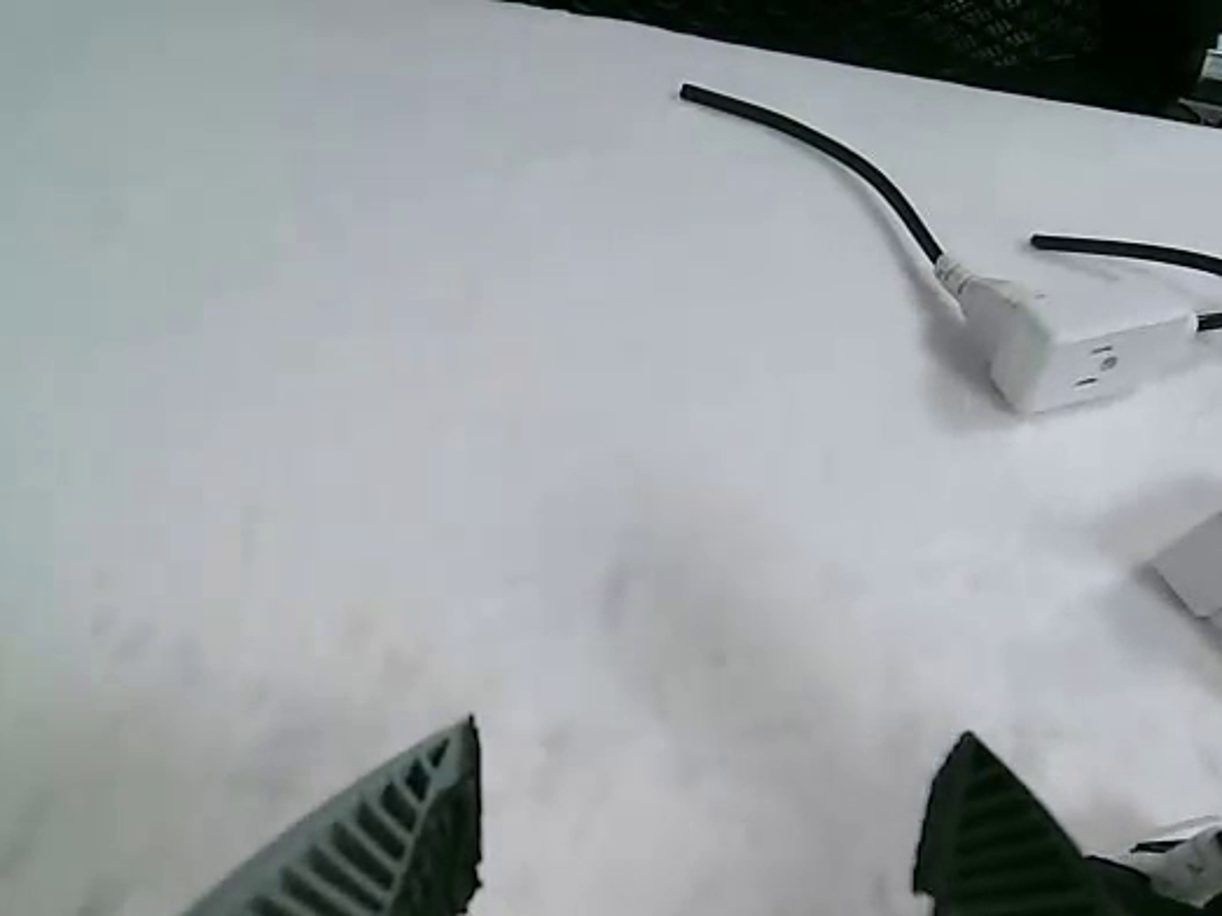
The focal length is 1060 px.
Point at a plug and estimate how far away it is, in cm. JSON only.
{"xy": [1078, 344], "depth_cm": 26.6}
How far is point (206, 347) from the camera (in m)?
0.275
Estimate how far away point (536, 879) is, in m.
0.213
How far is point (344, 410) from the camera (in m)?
0.268
